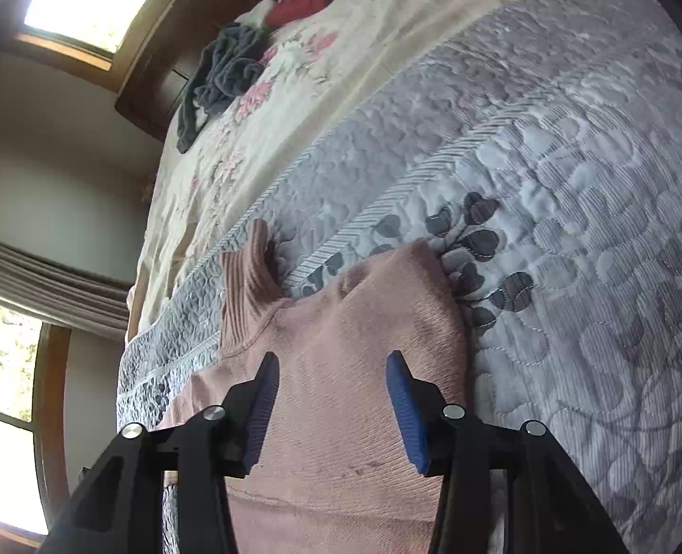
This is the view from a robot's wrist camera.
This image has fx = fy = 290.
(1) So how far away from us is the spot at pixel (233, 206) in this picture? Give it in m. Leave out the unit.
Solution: 0.432
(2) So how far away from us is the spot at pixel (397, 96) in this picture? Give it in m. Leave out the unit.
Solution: 0.239
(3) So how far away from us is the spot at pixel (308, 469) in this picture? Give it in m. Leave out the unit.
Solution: 0.185
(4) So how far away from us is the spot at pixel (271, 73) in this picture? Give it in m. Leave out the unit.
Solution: 0.577
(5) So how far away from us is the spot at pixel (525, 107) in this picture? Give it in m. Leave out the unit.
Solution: 0.137
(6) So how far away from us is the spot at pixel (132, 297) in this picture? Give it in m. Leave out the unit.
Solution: 0.850
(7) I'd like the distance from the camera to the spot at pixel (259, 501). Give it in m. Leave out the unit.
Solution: 0.214
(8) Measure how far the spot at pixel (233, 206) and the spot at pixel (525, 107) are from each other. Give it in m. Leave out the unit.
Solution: 0.419
